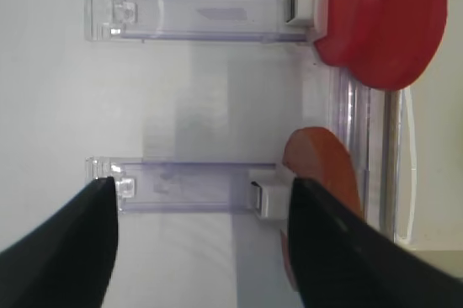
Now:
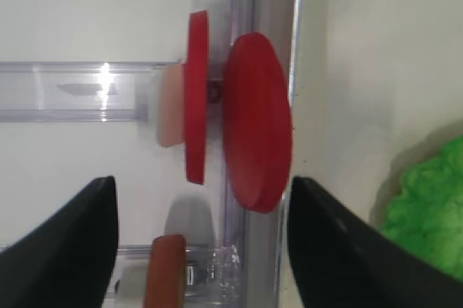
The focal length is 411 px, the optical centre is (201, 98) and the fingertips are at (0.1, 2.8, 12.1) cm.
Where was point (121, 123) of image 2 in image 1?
[249, 45]
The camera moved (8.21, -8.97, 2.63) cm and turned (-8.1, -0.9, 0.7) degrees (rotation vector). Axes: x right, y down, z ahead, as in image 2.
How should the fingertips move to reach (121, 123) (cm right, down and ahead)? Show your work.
In image 1: (249, 45)
Lens distortion: small
With the camera's turn undone = (249, 45) rotated by (8.1, 0.9, -0.7) degrees = (256, -16)
Parallax in y = -16 - 123 = -139 px
Pixels from centre = -16 - 98 = -114 px
Depth = (focal length * move down - pixels from centre * move ahead) / parallax = (411 * (-8.97) - (-114) * 2.63) / (-139) = (-3686.67 - (-299.82)) / (-139) = -3386.85 / (-139) = 24.4 cm
Right of the camera = (x - centre x) * depth / focal length = (121 - 201) * 24.4 / 411 = -4.7 cm
Down from the camera = (y - centre y) * depth / focal length = (123 - 98) * 24.4 / 411 = 1.5 cm
From the fingertips = (right, down, depth) - fingertips = (-4.7, 1.5, 24.4) - (0.1, 2.8, 12.1) = (-4.8, -1.3, 12.3) cm
If I closed now, would that point be between the fingertips? no
